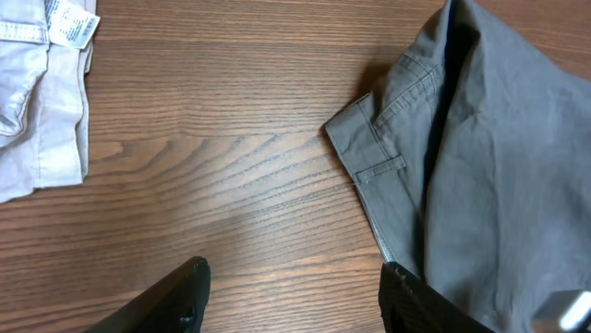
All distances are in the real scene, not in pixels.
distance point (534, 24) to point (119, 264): 0.55 m
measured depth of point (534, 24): 0.39 m
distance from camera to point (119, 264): 0.24 m
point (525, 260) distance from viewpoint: 0.30 m
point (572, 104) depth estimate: 0.25 m
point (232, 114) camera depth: 0.28 m
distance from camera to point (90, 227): 0.24 m
